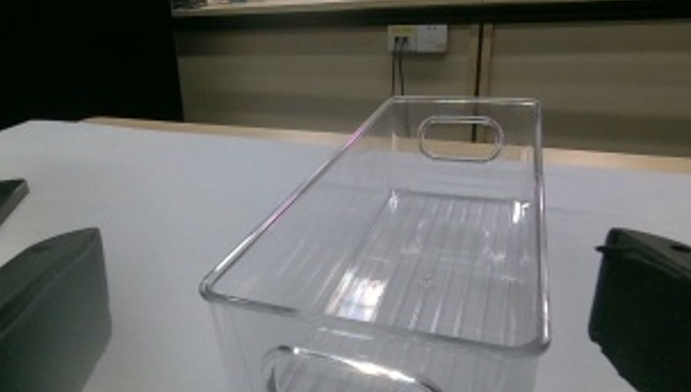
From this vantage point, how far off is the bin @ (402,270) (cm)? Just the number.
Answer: 29.2
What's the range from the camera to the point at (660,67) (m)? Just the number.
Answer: 1.368
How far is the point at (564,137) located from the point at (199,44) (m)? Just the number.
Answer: 1.233
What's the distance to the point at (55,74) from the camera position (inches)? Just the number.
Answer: 59.5
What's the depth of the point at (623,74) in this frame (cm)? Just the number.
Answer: 139.9
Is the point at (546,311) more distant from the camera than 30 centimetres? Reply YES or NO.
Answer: NO.
